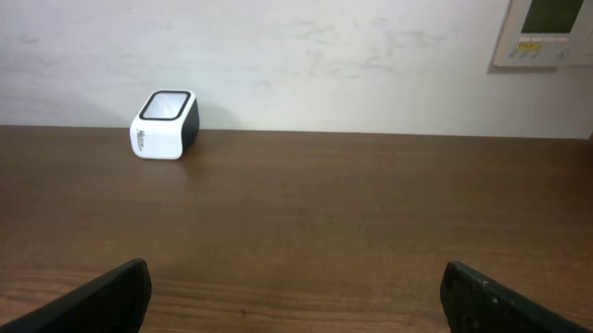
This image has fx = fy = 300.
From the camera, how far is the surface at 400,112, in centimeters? 60.4 cm
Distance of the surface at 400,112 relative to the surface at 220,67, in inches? 14.5 in
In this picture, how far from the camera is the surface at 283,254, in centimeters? 32.9 cm
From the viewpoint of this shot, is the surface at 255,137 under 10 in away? nope
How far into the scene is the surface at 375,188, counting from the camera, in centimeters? 44.4 cm
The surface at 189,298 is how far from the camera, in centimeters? 28.2 cm
